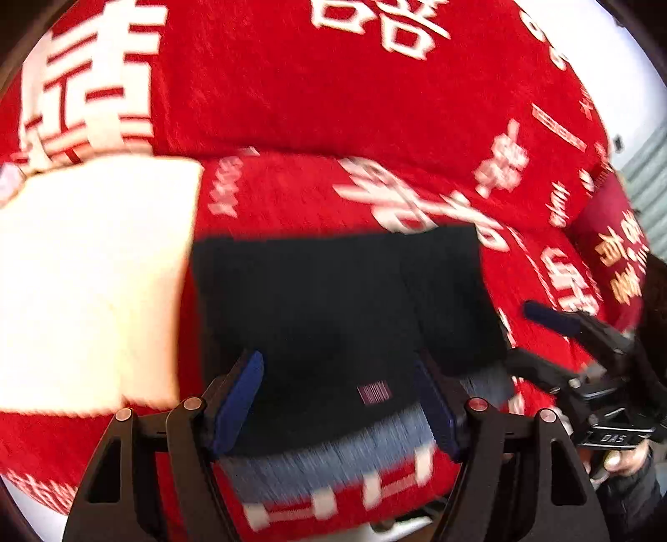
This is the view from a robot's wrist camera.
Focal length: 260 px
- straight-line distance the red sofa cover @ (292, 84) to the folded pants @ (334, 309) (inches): 12.5
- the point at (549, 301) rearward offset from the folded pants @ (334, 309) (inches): 8.6
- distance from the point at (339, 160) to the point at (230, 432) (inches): 17.1
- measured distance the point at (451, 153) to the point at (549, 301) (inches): 14.6
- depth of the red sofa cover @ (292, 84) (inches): 11.0
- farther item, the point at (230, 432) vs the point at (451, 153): point at (451, 153)
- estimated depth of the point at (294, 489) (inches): 4.8
